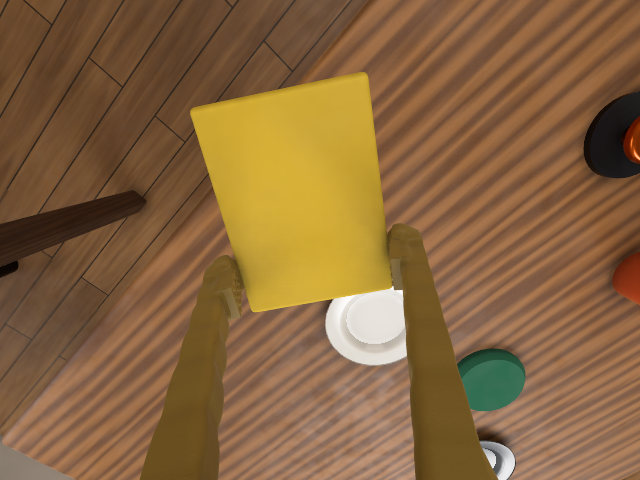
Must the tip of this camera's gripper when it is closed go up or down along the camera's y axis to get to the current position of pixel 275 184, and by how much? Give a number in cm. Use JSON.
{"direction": "up", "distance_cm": 4.1}

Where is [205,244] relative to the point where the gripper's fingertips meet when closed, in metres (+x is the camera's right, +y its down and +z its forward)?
(-0.137, -0.006, 0.177)

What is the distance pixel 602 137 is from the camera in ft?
1.016

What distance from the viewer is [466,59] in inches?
11.44

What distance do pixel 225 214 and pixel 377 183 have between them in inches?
3.33

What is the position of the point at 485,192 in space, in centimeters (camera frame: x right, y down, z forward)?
(19.5, -5.6, 33.5)

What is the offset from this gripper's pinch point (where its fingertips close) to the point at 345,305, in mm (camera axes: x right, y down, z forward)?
(37, 73, 194)

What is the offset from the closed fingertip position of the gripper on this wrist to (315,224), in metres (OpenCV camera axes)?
(0.001, -0.020, -0.014)

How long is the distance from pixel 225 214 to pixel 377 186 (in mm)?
84

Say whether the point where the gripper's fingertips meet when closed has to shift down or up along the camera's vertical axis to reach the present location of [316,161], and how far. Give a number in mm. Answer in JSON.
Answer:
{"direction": "up", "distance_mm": 52}

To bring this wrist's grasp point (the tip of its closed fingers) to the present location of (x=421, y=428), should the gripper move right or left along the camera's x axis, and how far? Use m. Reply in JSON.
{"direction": "right", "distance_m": 0.025}

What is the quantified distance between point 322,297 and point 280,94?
0.373 feet

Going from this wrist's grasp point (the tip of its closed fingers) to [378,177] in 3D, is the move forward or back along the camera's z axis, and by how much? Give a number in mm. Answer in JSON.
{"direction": "back", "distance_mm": 22}

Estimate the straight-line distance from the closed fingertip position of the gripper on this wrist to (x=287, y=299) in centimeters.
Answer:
3.0

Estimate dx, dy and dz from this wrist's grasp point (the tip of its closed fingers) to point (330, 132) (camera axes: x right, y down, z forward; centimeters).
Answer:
(0.9, -6.6, -3.0)

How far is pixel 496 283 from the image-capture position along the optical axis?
375 millimetres

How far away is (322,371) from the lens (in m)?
0.417

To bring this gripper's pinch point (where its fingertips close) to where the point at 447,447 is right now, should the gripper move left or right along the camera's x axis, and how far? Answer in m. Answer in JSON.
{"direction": "right", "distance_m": 0.028}

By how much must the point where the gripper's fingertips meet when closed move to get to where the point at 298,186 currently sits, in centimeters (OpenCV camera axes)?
(-0.8, -4.0, -2.1)

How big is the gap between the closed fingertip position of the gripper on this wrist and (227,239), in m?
0.207
